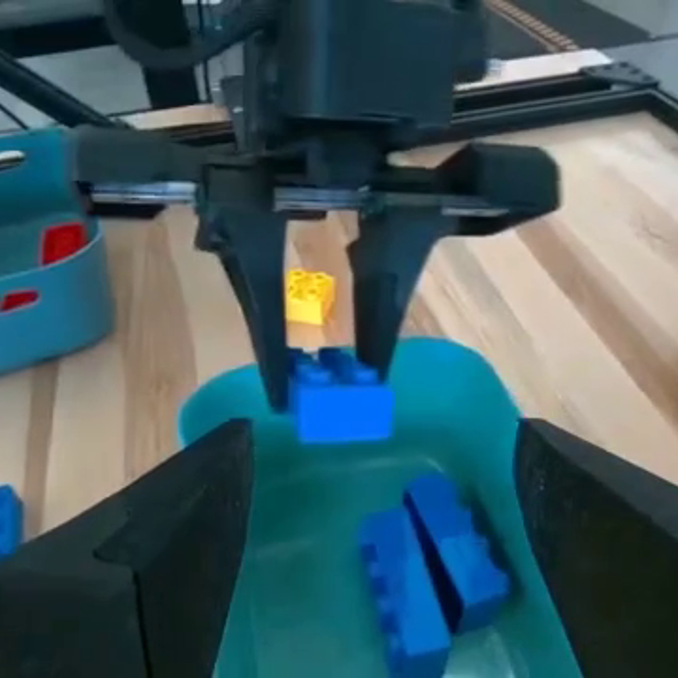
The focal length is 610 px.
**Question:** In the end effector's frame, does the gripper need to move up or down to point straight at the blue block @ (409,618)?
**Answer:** down

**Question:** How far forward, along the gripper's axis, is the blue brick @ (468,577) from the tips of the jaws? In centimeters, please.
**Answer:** 10.9 centimeters

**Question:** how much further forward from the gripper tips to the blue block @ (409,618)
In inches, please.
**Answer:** 3.7 inches

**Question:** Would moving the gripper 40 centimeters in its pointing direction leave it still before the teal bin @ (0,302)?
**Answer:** no

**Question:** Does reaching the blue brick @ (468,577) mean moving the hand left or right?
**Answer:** right

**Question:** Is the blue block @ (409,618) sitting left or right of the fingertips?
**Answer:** right

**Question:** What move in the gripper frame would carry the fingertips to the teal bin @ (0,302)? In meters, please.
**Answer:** 0.207 meters to the left, 0.046 meters down, 0.249 meters forward

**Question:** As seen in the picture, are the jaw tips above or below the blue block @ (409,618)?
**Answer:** above

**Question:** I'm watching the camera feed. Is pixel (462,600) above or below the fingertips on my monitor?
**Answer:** below

